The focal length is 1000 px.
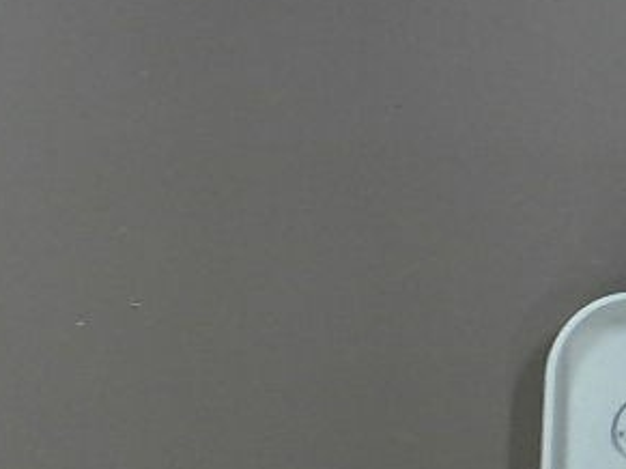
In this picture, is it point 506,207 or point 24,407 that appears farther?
point 506,207

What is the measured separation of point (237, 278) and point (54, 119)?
0.10 m

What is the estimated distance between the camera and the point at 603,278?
1.294ft

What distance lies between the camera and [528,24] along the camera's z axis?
415 millimetres

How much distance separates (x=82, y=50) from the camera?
40.2cm

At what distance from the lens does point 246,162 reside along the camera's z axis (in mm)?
396

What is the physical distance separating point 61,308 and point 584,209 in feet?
0.68

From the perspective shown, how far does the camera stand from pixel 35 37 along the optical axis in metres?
0.40

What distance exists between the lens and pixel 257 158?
39.7 centimetres

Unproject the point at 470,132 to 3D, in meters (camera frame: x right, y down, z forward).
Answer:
(0.063, -0.041, 0.404)

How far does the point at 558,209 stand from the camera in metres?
0.40

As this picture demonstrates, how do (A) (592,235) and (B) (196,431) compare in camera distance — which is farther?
(A) (592,235)

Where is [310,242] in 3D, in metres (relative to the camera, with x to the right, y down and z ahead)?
(-0.001, 0.003, 0.391)

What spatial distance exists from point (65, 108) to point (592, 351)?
0.744ft

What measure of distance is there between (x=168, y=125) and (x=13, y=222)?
0.07 m

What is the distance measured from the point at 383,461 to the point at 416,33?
0.565 ft

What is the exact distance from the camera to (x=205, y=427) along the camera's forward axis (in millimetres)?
374

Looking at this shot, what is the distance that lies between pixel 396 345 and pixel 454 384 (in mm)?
27

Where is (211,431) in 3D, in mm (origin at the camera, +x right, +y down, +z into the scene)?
(-38, 74, 374)

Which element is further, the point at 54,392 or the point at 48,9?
the point at 48,9

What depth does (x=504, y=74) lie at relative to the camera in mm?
410
